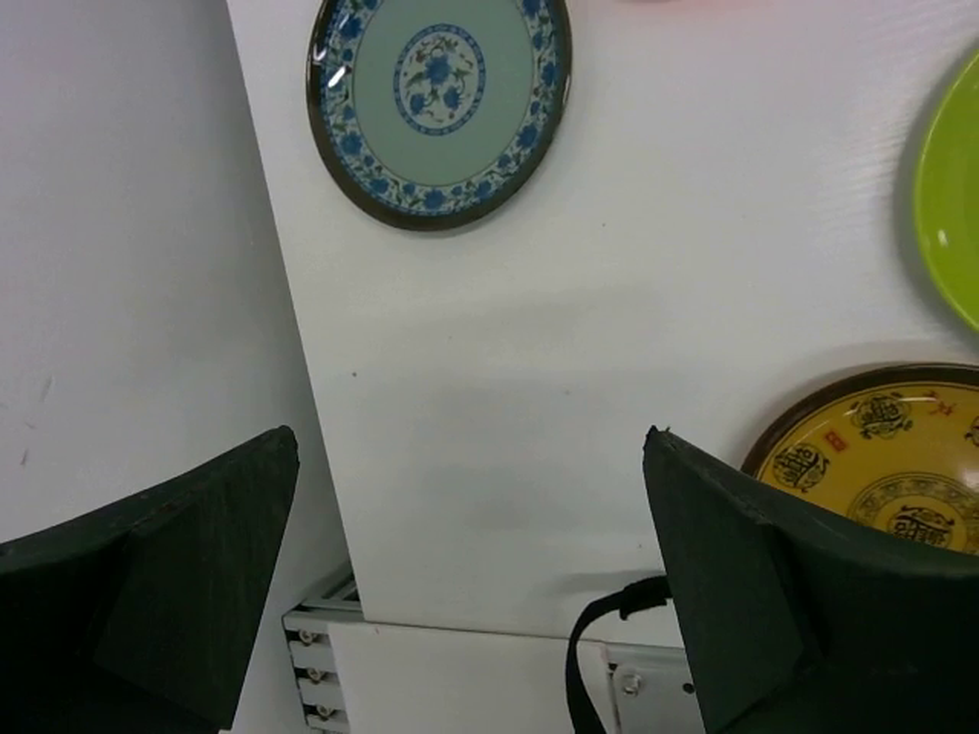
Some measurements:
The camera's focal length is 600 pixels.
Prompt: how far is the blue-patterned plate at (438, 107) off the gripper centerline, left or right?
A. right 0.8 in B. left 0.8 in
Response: B

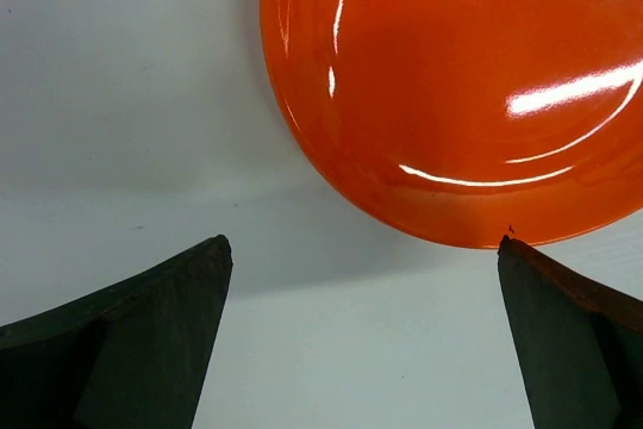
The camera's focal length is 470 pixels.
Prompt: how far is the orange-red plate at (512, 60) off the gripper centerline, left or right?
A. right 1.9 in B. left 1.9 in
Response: A

